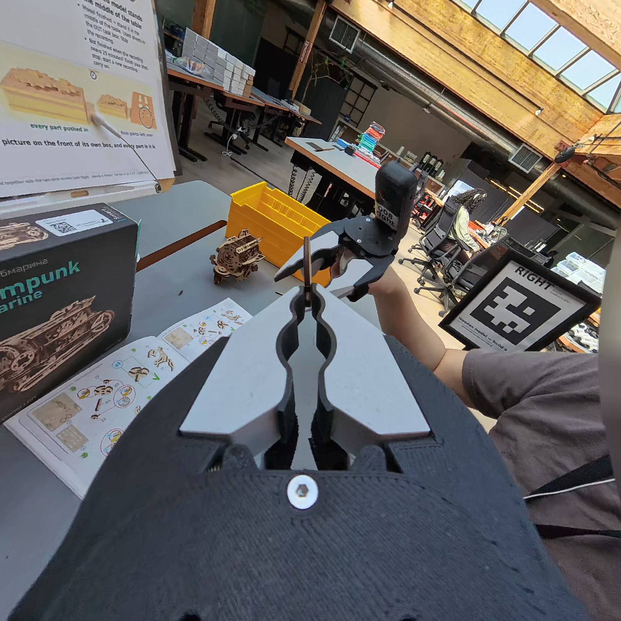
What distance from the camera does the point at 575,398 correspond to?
32.8 centimetres

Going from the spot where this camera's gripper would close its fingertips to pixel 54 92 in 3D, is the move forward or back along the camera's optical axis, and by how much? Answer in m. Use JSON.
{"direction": "forward", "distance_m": 0.088}

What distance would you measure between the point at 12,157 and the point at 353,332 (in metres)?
0.328

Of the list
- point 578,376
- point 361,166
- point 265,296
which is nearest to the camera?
point 578,376

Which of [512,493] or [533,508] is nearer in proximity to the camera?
[512,493]

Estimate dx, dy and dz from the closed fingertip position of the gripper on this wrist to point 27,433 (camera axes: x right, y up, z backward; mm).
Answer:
(-252, -124, -79)

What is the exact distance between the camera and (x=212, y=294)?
1.528 feet

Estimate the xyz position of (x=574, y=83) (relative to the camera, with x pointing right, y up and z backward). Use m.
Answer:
(5.037, 4.327, -4.976)

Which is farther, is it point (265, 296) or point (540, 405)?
point (265, 296)

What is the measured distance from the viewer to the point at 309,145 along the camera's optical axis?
182.3 cm

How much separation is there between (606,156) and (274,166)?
611.4 cm

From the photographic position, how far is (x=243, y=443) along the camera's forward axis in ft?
0.214

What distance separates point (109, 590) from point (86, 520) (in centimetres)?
1.7

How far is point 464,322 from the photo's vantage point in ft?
2.795

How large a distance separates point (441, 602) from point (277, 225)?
58.2cm

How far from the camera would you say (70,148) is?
263 millimetres

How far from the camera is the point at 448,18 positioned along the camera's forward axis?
493.6 cm

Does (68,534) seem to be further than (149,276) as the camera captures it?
No

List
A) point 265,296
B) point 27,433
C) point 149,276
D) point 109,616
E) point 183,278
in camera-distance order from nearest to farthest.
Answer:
point 109,616
point 27,433
point 149,276
point 183,278
point 265,296

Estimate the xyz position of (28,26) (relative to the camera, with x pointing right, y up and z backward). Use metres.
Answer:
(-0.231, 0.233, -0.214)

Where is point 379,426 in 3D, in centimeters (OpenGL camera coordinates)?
(1.7, -2.9, -6.5)

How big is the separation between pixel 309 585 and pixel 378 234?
0.343 metres

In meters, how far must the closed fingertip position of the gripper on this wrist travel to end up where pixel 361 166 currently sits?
2.625

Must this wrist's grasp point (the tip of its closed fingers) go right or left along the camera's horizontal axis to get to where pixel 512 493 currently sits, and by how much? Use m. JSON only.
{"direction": "right", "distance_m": 0.042}

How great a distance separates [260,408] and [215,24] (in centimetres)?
722.2

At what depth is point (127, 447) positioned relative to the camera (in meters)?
0.062

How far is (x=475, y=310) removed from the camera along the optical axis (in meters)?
0.820
